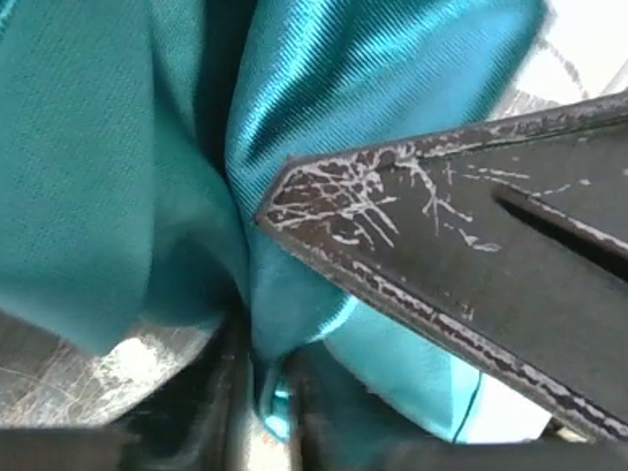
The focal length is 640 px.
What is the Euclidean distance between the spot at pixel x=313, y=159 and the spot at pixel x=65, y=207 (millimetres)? 37 millimeters.
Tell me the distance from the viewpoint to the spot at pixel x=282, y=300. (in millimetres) 119 millimeters.
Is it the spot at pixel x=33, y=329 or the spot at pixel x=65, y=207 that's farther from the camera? The spot at pixel x=33, y=329.
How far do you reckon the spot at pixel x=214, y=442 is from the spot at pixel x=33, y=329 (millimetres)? 52 millimeters.
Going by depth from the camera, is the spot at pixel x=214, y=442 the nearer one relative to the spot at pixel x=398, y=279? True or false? True.
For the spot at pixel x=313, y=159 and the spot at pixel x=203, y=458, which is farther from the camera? The spot at pixel x=313, y=159.
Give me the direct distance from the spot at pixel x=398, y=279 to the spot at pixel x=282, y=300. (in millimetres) 31 millimeters.
